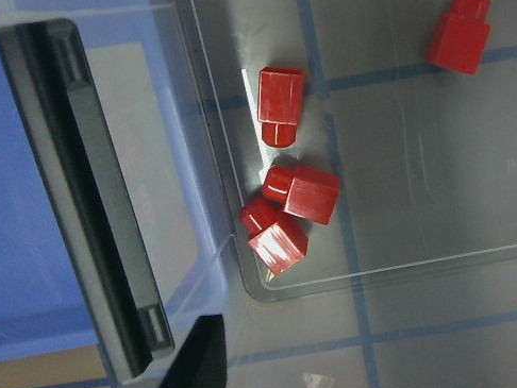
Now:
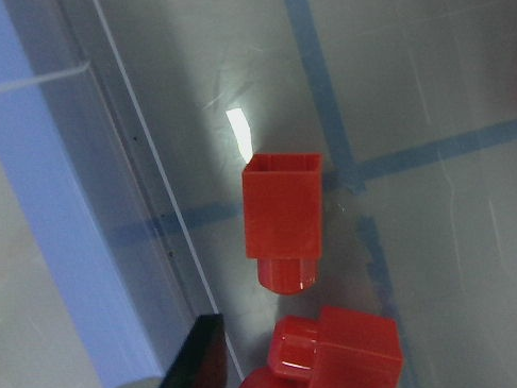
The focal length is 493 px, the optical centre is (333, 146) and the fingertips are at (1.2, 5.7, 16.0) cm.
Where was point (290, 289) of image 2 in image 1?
[279, 144]
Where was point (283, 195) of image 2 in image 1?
[280, 87]
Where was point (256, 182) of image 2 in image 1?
[266, 79]
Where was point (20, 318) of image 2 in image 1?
[144, 129]
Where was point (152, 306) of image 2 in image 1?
[198, 150]
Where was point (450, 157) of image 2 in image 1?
[380, 82]
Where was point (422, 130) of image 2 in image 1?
[365, 63]
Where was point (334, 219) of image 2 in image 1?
[309, 112]
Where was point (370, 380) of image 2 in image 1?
[320, 202]
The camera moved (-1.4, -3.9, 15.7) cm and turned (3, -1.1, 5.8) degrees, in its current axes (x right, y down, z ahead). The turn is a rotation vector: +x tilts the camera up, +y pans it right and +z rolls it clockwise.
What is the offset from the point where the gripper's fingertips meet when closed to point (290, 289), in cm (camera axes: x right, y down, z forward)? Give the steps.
Same point in image 1: (279, 144)
Lens distortion: small
With the camera's turn undone = (279, 144) rotated by (-3, 1.1, -5.8) degrees = (290, 175)
Shift in y = 175 - 289 = -114 px
Pixels from centre = 175 - 146 = 29 px
Depth = (focal length × move down - pixels from centre × move ahead) / shift = (493 × (-3.9) - 29 × 15.7) / (-114) = (-1922.7 - 455.3) / (-114) = -2378 / (-114) = 20.9 cm
Right of the camera = (x - centre x) × depth / focal length = (290 - 333) × 20.9 / 493 = -1.8 cm
Down from the camera = (y - centre y) × depth / focal length = (289 - 146) × 20.9 / 493 = 6.1 cm
From the fingertips = (right, down, depth) - fingertips = (-1.8, 6.1, 20.9) - (1.2, 5.7, 16.0) = (-3.0, 0.4, 4.9) cm
Between the fingers? no
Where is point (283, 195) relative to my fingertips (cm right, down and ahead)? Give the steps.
Same point in image 1: (280, 87)
Lens distortion: small
With the camera's turn undone = (280, 87) rotated by (-3, 1.1, -5.8) degrees = (285, 118)
Shift in y = 118 - 195 = -77 px
Pixels from centre = 118 - 146 = -28 px
Depth = (focal length × move down - pixels from centre × move ahead) / shift = (493 × (-3.9) - (-28) × 15.7) / (-77) = (-1922.7 - (-439.6)) / (-77) = -1483.1 / (-77) = 19.3 cm
Right of the camera = (x - centre x) × depth / focal length = (283 - 333) × 19.3 / 493 = -2.0 cm
Down from the camera = (y - centre y) × depth / focal length = (195 - 146) × 19.3 / 493 = 1.9 cm
From the fingertips = (right, down, depth) - fingertips = (-2.0, 1.9, 19.3) - (1.2, 5.7, 16.0) = (-3.2, -3.8, 3.3) cm
Between the fingers? no
